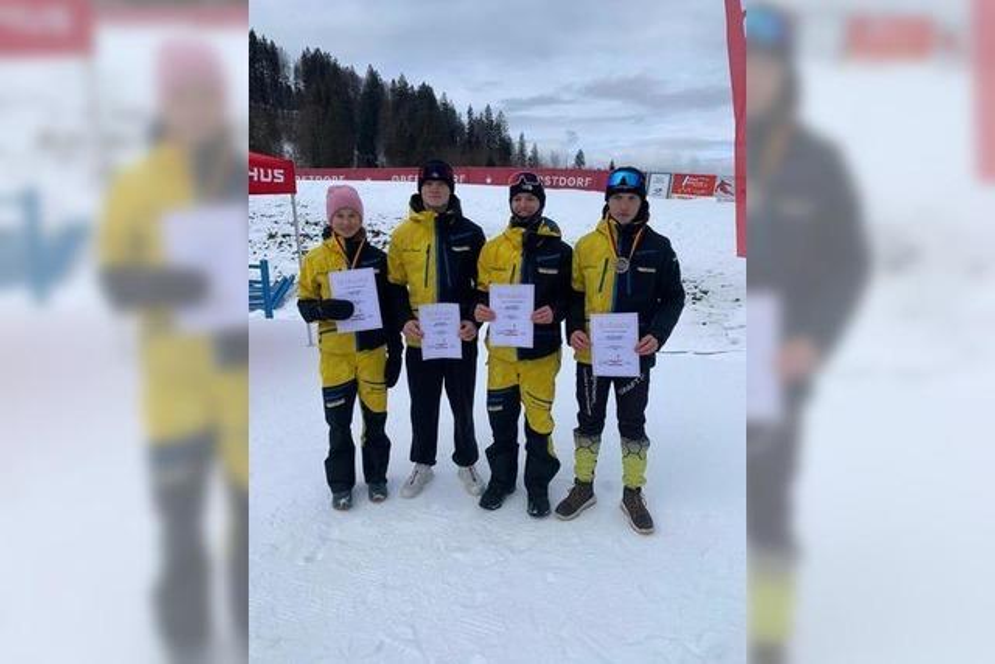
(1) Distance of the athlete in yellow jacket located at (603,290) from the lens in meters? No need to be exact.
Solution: 4.6
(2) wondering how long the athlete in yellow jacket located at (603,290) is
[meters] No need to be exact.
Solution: 1.7
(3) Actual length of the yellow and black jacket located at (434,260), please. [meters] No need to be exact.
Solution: 0.7
